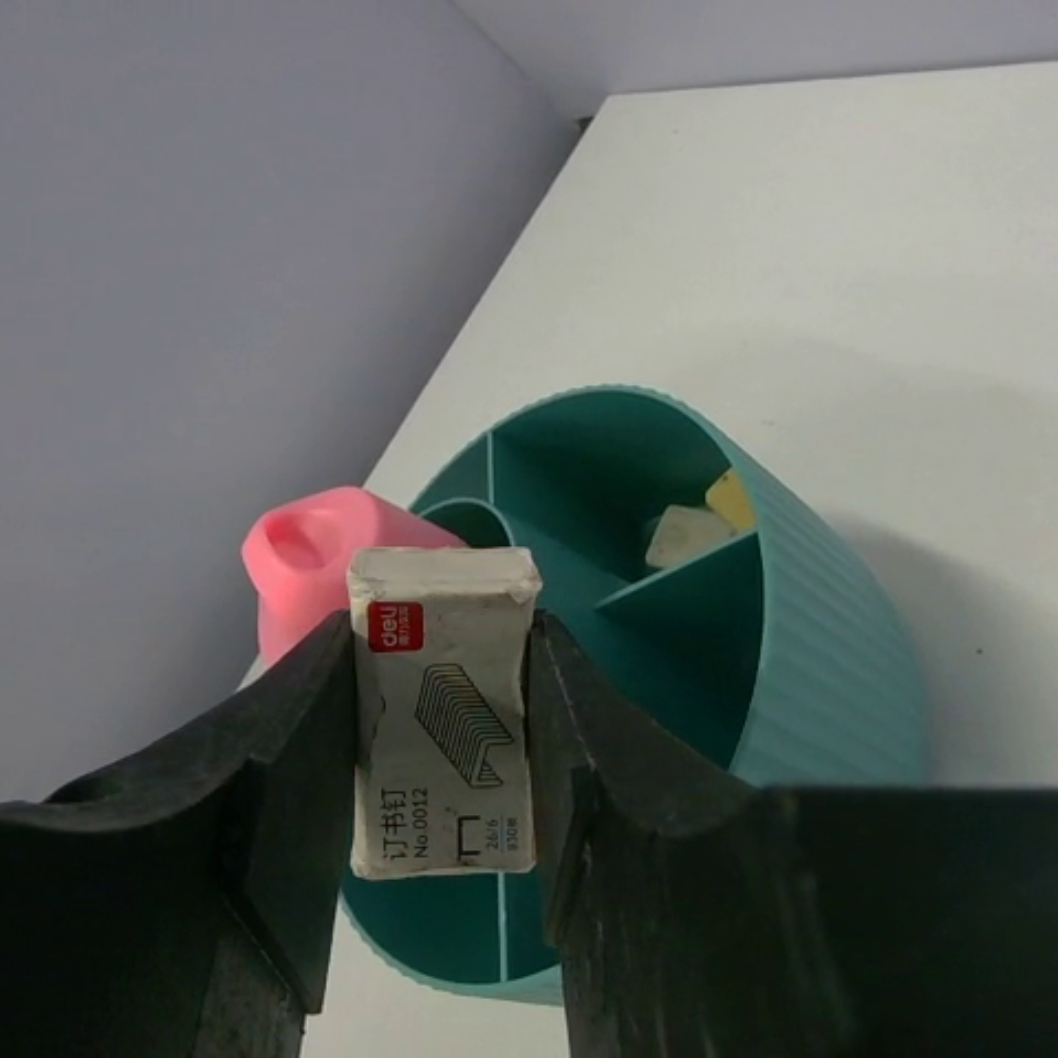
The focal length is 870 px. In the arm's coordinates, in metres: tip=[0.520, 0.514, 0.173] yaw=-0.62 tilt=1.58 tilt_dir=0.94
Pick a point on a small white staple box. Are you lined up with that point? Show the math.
Small white staple box: pixel (441, 710)
Going straight down, the gripper lands at: (444, 633)
Gap right in the image ≈ 0.004 m
Gap up in the image ≈ -0.018 m
Image right, in the arm's axes = (cos(yaw), sin(yaw)) = (cos(-0.62), sin(-0.62)) = (0.814, -0.581)
Image up, in the arm's axes = (-sin(yaw), cos(yaw)) = (0.581, 0.814)
Move = gap right · image right + gap up · image up = 0.004 · (0.814, -0.581) + (-0.018) · (0.581, 0.814) = (-0.007, -0.017) m
New position = tip + move = (0.520, 0.514) + (-0.007, -0.017) = (0.513, 0.497) m
Length of the move = √((-0.007)² + (-0.017)²) = 0.018 m
Lined up (within 0.02 m)? 0.018 < 0.02, so yes
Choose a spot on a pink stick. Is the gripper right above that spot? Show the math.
Pink stick: pixel (305, 569)
Going straight down, the gripper lands at: (444, 633)
Gap right in the image ≈ -0.024 m
Gap up in the image ≈ 0.018 m
Image right, in the arm's axes = (cos(yaw), sin(yaw)) = (cos(-0.62), sin(-0.62)) = (0.814, -0.581)
Image up, in the arm's axes = (-sin(yaw), cos(yaw)) = (0.581, 0.814)
Move = gap right · image right + gap up · image up = -0.024 · (0.814, -0.581) + 0.018 · (0.581, 0.814) = (-0.009, 0.029) m
New position = tip + move = (0.520, 0.514) + (-0.009, 0.029) = (0.511, 0.543) m
Length of the move = √((-0.009)² + 0.029²) = 0.030 m
Lined up (within 0.02 m)? 0.030 ≥ 0.02, so no
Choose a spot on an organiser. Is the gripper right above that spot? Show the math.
Organiser: pixel (834, 640)
Going straight down, the gripper lands at: (444, 633)
Gap right in the image ≈ 0.038 m
Gap up in the image ≈ 0.015 m
Image right, in the arm's axes = (cos(yaw), sin(yaw)) = (cos(-0.62), sin(-0.62)) = (0.814, -0.581)
Image up, in the arm's axes = (-sin(yaw), cos(yaw)) = (0.581, 0.814)
Move = gap right · image right + gap up · image up = 0.038 · (0.814, -0.581) + 0.015 · (0.581, 0.814) = (0.040, -0.010) m
New position = tip + move = (0.520, 0.514) + (0.040, -0.010) = (0.560, 0.504) m
Length of the move = √(0.040² + (-0.010)²) = 0.041 m
Lined up (within 0.02 m)? 0.041 ≥ 0.02, so no
